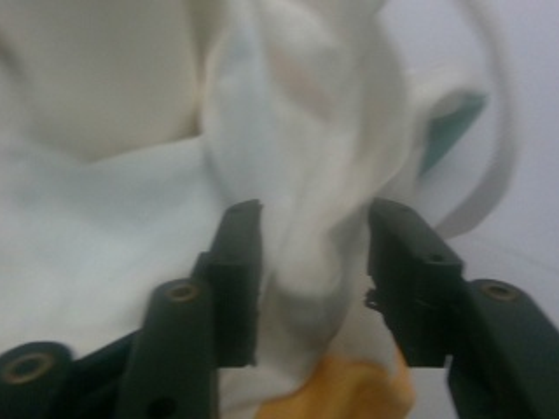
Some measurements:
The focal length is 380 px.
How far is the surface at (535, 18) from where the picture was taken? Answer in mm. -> About 245 millimeters.
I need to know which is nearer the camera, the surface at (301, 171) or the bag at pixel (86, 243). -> The surface at (301, 171).
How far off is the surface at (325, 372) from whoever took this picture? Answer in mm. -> About 105 millimeters.
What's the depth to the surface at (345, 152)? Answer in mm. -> About 122 millimeters.
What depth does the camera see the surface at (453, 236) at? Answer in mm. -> About 180 millimeters.
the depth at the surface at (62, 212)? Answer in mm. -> About 165 millimeters.
